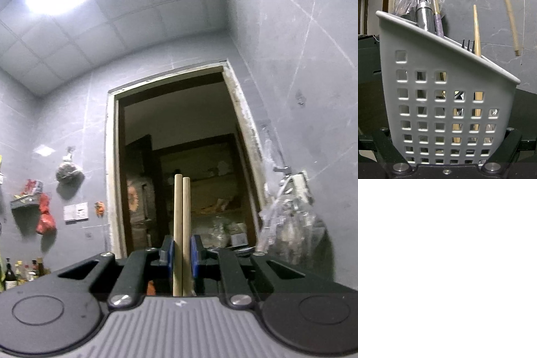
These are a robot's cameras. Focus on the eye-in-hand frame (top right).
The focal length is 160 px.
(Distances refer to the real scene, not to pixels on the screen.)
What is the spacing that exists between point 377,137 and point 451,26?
0.654 m

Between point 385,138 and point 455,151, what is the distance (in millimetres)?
47

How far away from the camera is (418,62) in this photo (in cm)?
7.6

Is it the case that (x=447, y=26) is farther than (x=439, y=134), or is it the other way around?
(x=447, y=26)

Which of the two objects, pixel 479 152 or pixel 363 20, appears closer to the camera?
pixel 479 152

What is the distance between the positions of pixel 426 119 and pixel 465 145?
0.100ft

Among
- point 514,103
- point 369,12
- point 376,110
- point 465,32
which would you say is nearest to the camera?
point 376,110

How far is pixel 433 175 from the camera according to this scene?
0.185 feet

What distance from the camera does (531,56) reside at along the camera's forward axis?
17.82 inches

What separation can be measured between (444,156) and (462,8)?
634mm

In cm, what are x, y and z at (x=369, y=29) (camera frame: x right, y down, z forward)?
(-88.7, -67.4, 151.5)

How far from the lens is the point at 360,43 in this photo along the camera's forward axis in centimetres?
97.5

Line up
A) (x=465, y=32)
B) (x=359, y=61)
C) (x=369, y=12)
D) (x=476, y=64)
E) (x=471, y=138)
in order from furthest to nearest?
1. (x=369, y=12)
2. (x=359, y=61)
3. (x=465, y=32)
4. (x=471, y=138)
5. (x=476, y=64)

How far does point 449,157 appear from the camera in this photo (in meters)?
0.100

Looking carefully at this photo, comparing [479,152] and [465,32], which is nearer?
[479,152]

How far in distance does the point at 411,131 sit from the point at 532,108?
364mm

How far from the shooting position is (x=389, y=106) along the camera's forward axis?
0.288 ft

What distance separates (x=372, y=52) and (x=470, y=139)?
1174mm

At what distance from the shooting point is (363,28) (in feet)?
5.216

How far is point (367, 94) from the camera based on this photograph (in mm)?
403

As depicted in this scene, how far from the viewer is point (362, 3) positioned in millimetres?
1482

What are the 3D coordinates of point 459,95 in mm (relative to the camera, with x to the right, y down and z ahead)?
(7, 3, 84)

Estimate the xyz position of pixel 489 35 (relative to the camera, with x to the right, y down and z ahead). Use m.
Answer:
(0.158, -0.200, 0.545)
